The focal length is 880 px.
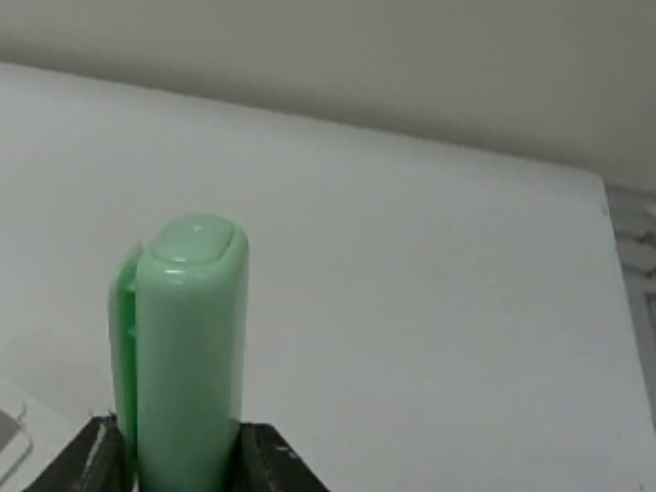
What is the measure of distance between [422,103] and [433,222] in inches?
3.52

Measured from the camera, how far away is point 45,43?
0.56 meters

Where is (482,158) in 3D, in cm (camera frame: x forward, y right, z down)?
(59.8, 9.7, -5.5)

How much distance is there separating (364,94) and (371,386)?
215 mm

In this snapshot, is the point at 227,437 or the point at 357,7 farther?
the point at 357,7

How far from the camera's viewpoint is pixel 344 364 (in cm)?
46.0

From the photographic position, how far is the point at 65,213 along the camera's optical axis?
1.586 ft

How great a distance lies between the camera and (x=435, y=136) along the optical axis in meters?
0.61

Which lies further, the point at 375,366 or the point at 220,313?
the point at 375,366

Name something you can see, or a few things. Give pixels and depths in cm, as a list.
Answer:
- marker [191,322]: 11.8 cm

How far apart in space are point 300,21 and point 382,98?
78 millimetres

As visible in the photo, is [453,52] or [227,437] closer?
[227,437]

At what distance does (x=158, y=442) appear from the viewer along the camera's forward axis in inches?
4.89

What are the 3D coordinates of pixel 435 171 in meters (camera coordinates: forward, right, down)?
(0.579, 0.066, -0.046)

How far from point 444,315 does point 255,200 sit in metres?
0.13

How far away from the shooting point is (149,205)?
502 mm

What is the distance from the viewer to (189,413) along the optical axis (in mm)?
123

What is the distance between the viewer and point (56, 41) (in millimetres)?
556
